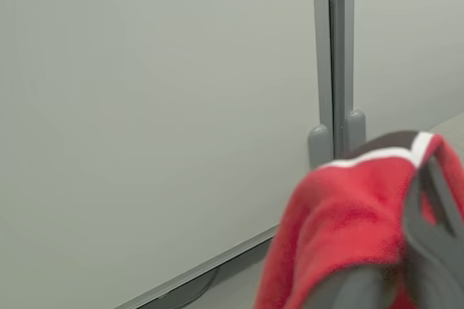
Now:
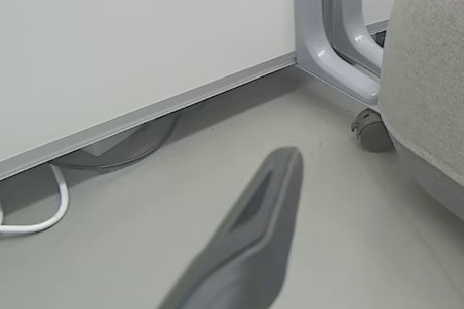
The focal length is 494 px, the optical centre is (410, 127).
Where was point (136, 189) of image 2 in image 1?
out of view
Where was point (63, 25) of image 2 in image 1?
[143, 222]
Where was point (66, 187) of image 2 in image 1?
out of view
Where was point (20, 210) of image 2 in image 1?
out of view
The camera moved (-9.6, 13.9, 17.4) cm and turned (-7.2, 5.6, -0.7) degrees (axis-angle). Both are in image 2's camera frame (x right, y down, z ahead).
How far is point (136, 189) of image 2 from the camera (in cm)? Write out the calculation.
Same point in image 1: out of view, so can't triangulate
Depth: about 56.8 cm
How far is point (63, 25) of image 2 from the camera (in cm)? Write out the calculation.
Same point in image 1: (143, 222)
Lens distortion: too large to triangulate
Depth: about 45.7 cm
